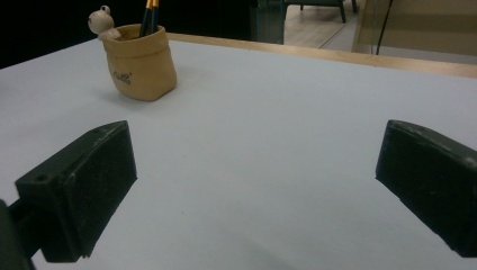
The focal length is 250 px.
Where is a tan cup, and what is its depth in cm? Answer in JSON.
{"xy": [140, 59], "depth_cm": 27.8}
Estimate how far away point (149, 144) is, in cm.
24.2
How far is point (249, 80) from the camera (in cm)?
33.7
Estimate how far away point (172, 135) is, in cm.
25.2
